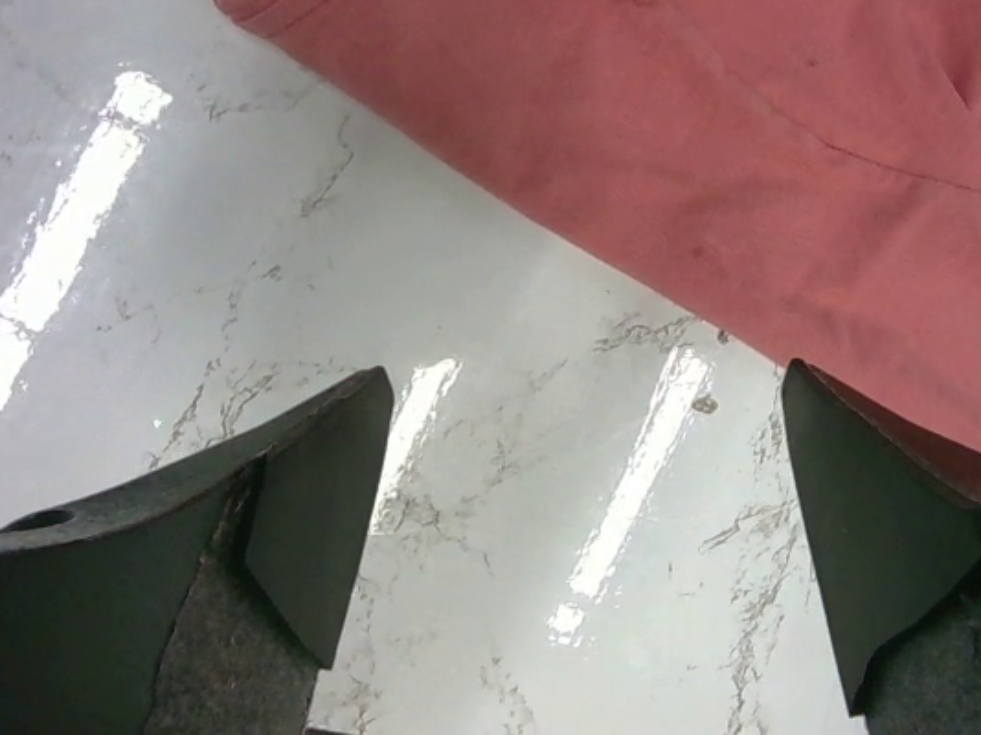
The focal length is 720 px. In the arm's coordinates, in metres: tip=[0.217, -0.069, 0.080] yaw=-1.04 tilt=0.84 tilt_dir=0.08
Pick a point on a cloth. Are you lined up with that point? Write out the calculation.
Cloth: at (840, 96)
Where the gripper would land if lowered vertically: (478, 328)
Offset right in the image: about 0.123 m
Offset up in the image: about 0.072 m
Image right, in the arm's axes = (cos(yaw), sin(yaw)) = (cos(-1.04), sin(-1.04)) = (0.506, -0.862)
Image up, in the arm's axes = (-sin(yaw), cos(yaw)) = (0.862, 0.506)
Move = offset right * image right + offset up * image up = 0.123 * (0.506, -0.862) + 0.072 * (0.862, 0.506) = (0.124, -0.070) m
New position = tip + move = (0.217, -0.069) + (0.124, -0.070) = (0.341, -0.139) m
Length of the move = sqrt(0.124^2 + (-0.070)^2) = 0.142 m
Lined up (within 0.02 m)? 0.142 >= 0.02, so no
